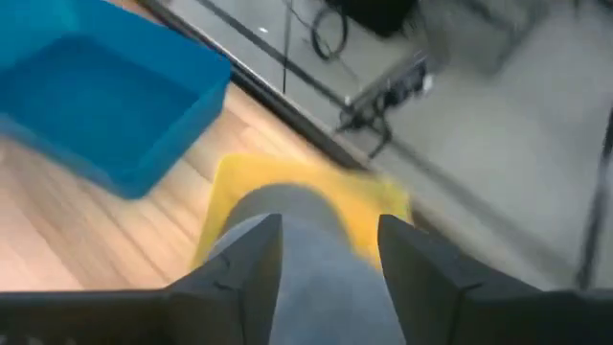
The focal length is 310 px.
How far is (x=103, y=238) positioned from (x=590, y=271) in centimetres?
206.9

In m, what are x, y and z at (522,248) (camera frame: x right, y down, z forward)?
(1.068, 0.365, 1.508)

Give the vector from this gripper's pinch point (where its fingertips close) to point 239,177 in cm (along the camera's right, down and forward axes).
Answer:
(-8.1, -1.5, 23.1)

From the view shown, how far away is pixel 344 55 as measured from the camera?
1904 mm

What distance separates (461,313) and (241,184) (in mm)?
295

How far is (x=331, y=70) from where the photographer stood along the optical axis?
1798 mm

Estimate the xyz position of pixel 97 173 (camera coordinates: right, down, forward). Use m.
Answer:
(-0.183, 0.000, 0.273)

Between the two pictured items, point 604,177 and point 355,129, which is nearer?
point 355,129

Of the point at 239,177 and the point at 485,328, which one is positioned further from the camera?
the point at 239,177

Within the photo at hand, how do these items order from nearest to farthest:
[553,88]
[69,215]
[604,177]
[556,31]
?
[69,215] < [604,177] < [553,88] < [556,31]

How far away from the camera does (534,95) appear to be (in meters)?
2.306

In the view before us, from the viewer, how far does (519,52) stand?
253.3 cm

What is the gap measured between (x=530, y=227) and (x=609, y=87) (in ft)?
6.658

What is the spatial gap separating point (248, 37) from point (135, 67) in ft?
5.156

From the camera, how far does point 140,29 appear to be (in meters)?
0.371

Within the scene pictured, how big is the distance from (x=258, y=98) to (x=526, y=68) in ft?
9.418

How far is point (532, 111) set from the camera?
7.148ft

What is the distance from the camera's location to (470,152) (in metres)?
1.799

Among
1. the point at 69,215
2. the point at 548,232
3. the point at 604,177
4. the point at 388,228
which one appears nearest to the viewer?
the point at 388,228

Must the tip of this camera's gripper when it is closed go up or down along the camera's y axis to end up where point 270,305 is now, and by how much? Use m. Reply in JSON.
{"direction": "down", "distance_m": 0.019}

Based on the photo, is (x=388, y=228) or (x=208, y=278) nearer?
(x=208, y=278)

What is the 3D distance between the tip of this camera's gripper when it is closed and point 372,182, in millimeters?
225

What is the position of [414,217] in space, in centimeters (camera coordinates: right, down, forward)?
(13.0, 5.1, 36.8)

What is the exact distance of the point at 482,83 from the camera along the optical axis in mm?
2234

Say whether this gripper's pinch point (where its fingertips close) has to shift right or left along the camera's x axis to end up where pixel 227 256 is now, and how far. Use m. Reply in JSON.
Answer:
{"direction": "left", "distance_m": 0.028}

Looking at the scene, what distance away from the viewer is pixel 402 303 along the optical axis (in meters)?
0.087

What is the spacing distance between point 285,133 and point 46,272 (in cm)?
27.8
